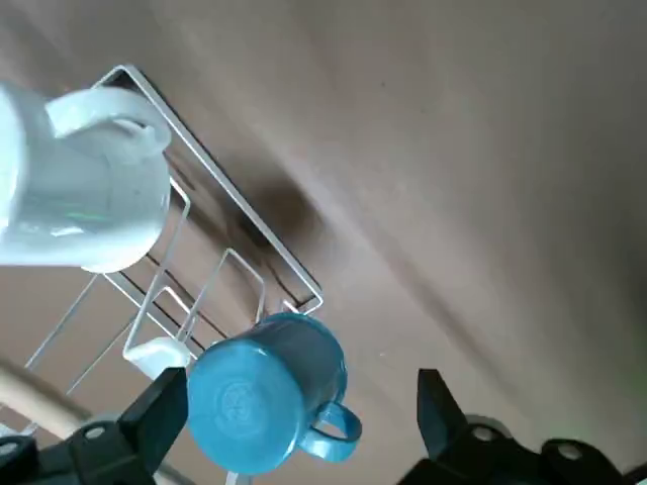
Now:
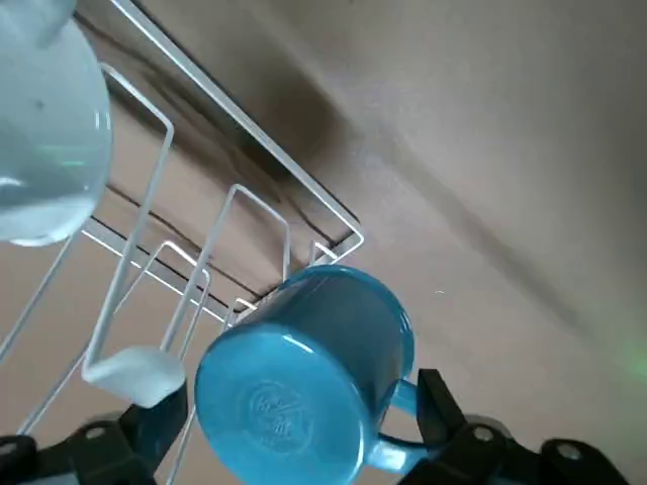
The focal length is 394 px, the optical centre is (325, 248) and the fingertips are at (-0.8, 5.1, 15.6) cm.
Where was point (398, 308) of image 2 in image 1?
[340, 354]
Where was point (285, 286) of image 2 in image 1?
[259, 324]
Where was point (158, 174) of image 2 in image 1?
[174, 236]
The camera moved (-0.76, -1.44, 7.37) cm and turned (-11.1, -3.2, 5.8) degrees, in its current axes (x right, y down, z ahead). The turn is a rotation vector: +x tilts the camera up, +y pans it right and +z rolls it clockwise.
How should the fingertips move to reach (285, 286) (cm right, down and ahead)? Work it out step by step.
Same point in image 1: (259, 324)
Lens distortion: small
Corrected for the turn = (259, 324) rotated by (11.1, 3.2, -5.8) degrees = (286, 252)
Parallax in y = 252 - 286 = -34 px
Pixels from centre = 252 - 248 = 4 px
Depth = (focal length · move down - pixels from centre · move ahead) / parallax = (394 · (-1.44) - 4 · 7.37) / (-34) = (-567.36 - 29.48) / (-34) = -596.84 / (-34) = 17.6 cm
Right of the camera = (x - centre x) · depth / focal length = (285 - 325) · 17.6 / 394 = -1.8 cm
Down from the camera = (y - centre y) · depth / focal length = (286 - 248) · 17.6 / 394 = 1.7 cm
From the fingertips = (right, down, depth) - fingertips = (-1.8, 1.7, 17.6) - (-0.8, 5.1, 15.6) = (-1.0, -3.4, 2.0) cm
Is that point where the fingertips would close? no
